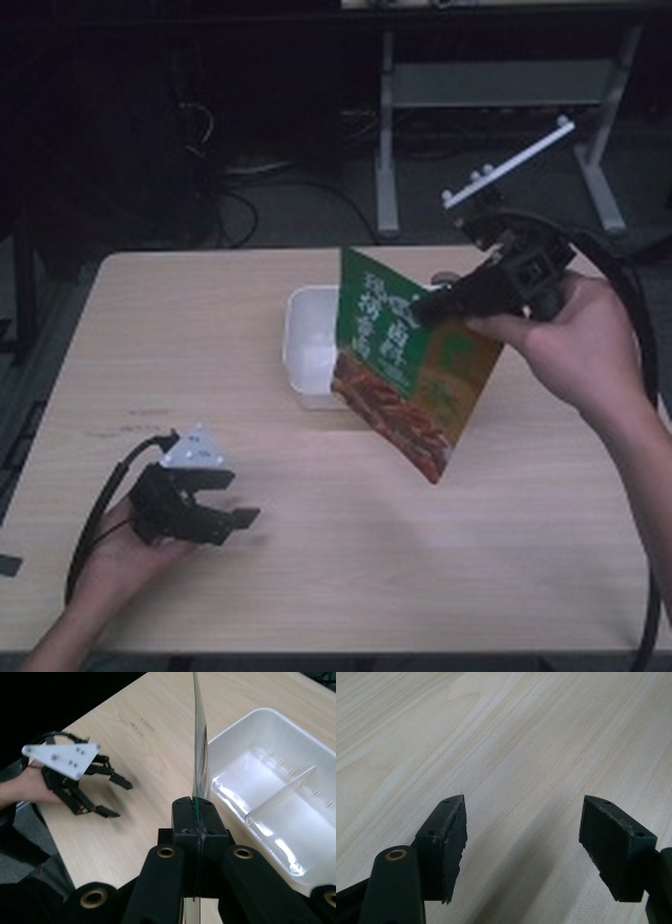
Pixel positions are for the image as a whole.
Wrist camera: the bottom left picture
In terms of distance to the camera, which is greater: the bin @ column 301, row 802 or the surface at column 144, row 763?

The surface at column 144, row 763.

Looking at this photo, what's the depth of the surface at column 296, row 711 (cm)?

43.7 cm.

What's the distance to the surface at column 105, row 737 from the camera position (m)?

0.508 m.

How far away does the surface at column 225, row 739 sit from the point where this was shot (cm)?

35.5 cm.

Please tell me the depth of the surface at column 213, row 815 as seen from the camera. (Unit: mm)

93 mm.

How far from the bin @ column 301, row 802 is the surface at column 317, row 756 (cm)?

8.3 cm.

